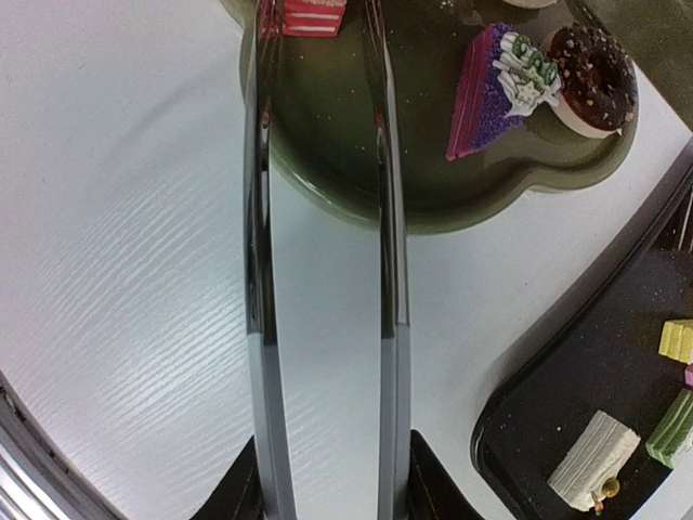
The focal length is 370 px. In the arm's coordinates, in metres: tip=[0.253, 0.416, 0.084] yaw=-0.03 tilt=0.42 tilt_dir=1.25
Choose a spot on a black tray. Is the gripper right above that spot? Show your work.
Black tray: pixel (602, 363)
Spot straight below the gripper: (313, 357)
Gap right in the image: about 0.195 m
Gap up in the image: about -0.028 m
Image right, in the arm's axes = (cos(yaw), sin(yaw)) = (cos(-0.03), sin(-0.03)) = (1.000, -0.030)
Image up, in the arm's axes = (-sin(yaw), cos(yaw)) = (0.030, 1.000)
Move = gap right * image right + gap up * image up = 0.195 * (1.000, -0.030) + (-0.028) * (0.030, 1.000) = (0.194, -0.034) m
Goal = tip + move = (0.253, 0.416) + (0.194, -0.034) = (0.447, 0.382) m
Length of the move = sqrt(0.194^2 + (-0.034)^2) = 0.197 m
Lined up (within 0.02 m)? 0.197 >= 0.02, so no
